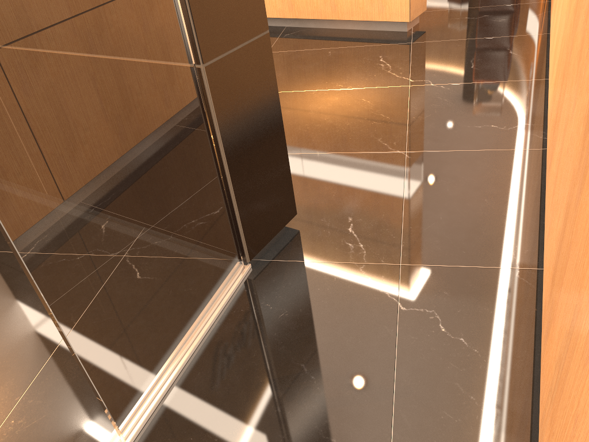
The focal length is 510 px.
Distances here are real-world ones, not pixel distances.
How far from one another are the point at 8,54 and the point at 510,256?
191 cm

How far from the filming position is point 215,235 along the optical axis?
2.01m

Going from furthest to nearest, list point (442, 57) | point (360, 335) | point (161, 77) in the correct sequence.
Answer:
point (442, 57) → point (360, 335) → point (161, 77)

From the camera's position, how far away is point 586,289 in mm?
965

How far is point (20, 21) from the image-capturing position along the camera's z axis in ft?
3.69

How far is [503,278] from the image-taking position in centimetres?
204

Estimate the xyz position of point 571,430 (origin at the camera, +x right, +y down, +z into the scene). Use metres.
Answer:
(0.51, 0.38, 0.93)

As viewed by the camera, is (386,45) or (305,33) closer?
(386,45)

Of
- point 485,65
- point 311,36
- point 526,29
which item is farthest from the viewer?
point 311,36

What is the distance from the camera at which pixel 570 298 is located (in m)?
1.15

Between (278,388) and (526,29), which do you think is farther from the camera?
(526,29)

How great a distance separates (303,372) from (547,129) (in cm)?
191

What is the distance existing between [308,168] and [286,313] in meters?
1.15

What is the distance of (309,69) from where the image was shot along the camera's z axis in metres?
4.32

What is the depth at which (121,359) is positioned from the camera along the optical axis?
158 centimetres

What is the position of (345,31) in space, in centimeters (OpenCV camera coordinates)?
(51, -188, 507)

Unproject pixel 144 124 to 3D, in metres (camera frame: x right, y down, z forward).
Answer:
(-0.45, -0.29, 1.54)

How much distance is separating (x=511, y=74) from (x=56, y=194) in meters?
3.38

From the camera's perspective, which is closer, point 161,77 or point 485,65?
point 161,77

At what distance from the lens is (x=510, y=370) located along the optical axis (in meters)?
1.69

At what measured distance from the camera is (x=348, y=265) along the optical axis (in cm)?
222

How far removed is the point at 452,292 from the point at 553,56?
199cm

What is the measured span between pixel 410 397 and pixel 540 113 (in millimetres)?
2237
